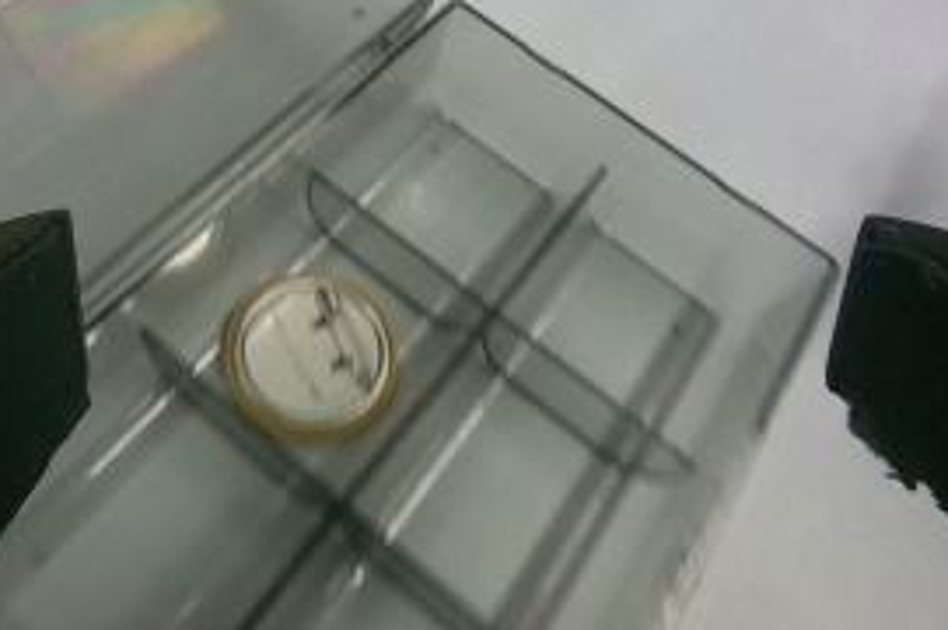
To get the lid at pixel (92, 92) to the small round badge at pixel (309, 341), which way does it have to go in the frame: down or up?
down
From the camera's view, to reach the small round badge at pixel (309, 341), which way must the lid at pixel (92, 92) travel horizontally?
right
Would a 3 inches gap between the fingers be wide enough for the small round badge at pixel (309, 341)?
Yes
